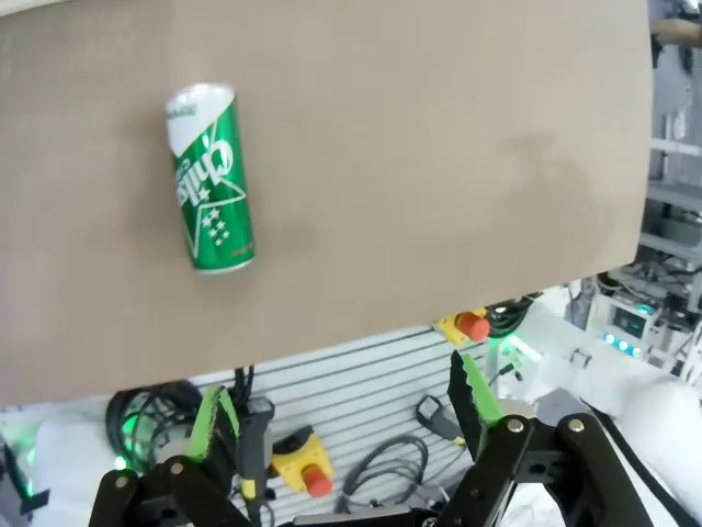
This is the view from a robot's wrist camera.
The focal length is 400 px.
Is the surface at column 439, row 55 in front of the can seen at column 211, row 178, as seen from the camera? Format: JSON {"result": false}
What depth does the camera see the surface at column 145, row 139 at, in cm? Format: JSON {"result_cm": 27.0}
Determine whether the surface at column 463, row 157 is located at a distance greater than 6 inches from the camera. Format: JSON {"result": true}
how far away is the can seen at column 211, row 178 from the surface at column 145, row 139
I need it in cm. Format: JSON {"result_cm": 7.8}
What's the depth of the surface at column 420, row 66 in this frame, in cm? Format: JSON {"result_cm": 34.6}
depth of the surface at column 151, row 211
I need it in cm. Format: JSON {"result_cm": 28.9}
